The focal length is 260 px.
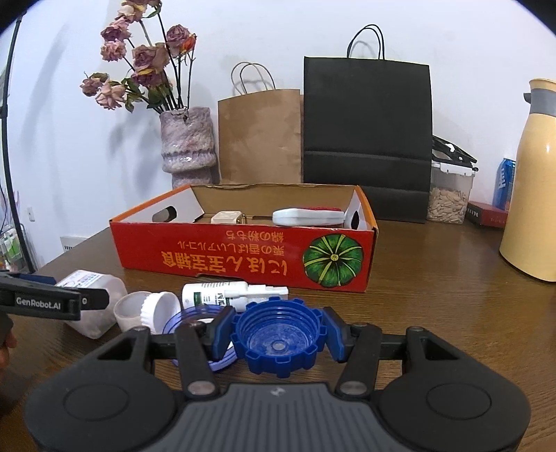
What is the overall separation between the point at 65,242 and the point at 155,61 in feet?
3.40

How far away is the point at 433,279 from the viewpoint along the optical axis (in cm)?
27.6

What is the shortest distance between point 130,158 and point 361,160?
68.1 cm

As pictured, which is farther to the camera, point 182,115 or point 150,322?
point 182,115

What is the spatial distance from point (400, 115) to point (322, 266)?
1.156ft

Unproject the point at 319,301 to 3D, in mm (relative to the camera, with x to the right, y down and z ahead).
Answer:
(40, 50, 250)

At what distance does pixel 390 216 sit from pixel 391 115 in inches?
7.81

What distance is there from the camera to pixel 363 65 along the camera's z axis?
376 mm

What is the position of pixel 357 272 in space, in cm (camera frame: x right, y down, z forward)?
(7.7, 2.1, 24.8)

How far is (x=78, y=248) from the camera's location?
40.1 cm

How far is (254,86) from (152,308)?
22.09 inches

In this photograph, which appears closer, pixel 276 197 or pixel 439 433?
pixel 439 433

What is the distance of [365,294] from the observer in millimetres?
258

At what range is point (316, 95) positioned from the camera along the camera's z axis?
420mm

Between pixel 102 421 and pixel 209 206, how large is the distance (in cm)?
49.0

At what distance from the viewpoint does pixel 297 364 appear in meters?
0.11

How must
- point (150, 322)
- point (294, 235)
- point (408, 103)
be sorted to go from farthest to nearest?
point (408, 103)
point (294, 235)
point (150, 322)

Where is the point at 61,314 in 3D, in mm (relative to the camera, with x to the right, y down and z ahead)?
(-149, 43, 125)

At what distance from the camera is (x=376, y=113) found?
0.41m

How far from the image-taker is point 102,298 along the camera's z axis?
18.3cm

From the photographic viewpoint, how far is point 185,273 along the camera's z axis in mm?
295

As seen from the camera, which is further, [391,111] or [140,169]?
[140,169]

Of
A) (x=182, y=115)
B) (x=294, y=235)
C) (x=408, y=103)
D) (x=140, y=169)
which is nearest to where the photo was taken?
(x=294, y=235)
